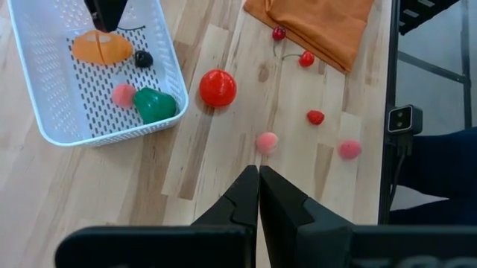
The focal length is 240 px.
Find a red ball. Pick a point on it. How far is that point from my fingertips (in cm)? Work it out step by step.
Where the fingertips would meet: pixel (262, 178), depth ≈ 11.0 cm
Red ball: pixel (218, 86), depth ≈ 34.0 cm
Forward = object depth - fingertip depth = 34.0 - 11.0 = 23.0 cm
Right of the fingertips ≈ -4.1 cm
Down from the fingertips ≈ -8.9 cm
Total distance = √(forward² + right² + down²) = √(23.0² + (-4.1)² + (-8.9)²) = 25.0 cm
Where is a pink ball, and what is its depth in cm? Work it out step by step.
Position in the image: (350, 147)
Edge pixels: (350, 140), (350, 158)
Size in pixels = 158 - 140 = 18 px
Actual size ≈ 3.1 cm
Depth = focal length × actual size / size in pixels = 240 × 3.1 / 18 = 41.3 cm
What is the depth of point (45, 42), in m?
0.29
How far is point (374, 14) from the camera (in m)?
0.50
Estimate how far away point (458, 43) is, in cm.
183.1
